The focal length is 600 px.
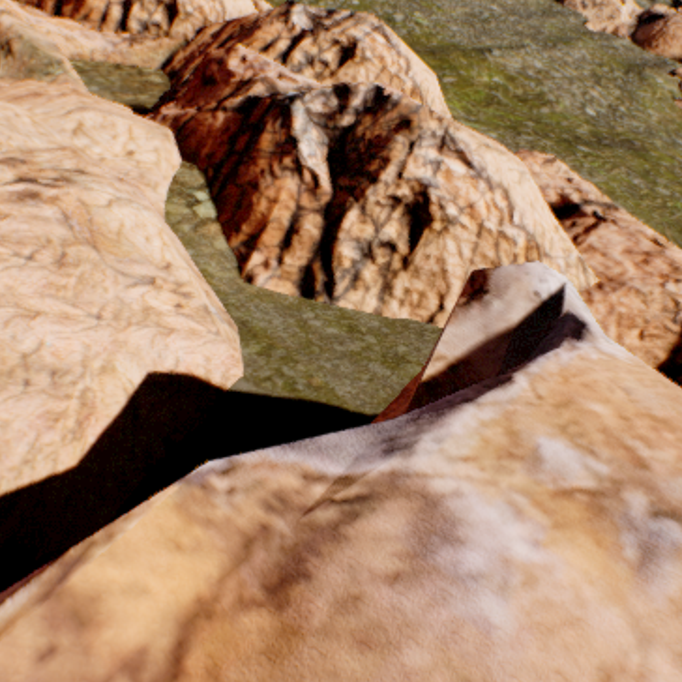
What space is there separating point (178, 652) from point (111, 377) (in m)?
10.0

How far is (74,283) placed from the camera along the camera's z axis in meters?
13.5

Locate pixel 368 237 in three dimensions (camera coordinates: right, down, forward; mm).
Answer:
(966, -3351, 19150)

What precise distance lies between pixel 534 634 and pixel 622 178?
131ft

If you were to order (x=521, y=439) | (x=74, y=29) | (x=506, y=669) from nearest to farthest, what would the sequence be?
(x=506, y=669) → (x=521, y=439) → (x=74, y=29)

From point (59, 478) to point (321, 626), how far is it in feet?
27.8

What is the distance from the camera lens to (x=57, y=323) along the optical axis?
12546mm

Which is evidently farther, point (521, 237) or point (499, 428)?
point (521, 237)

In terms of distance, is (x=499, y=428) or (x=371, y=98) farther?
(x=371, y=98)

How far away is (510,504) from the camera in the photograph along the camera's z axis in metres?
4.31

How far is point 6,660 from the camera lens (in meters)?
2.63

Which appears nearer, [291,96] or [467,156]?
[467,156]

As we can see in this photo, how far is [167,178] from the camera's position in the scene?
21.0 meters

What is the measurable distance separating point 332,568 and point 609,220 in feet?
81.9

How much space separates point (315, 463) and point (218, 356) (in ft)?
35.5

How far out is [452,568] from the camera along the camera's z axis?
12.2ft

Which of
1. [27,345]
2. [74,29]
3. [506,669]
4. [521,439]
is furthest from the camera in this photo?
[74,29]

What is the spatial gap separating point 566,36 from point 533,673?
80522mm

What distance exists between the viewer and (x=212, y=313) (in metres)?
15.7

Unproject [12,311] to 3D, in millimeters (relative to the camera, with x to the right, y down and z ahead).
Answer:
(-6112, -571, 12126)

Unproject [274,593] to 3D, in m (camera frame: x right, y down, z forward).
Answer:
(-0.36, 1.43, 3.52)

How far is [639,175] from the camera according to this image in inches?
1520

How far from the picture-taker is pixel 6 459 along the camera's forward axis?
1008 centimetres
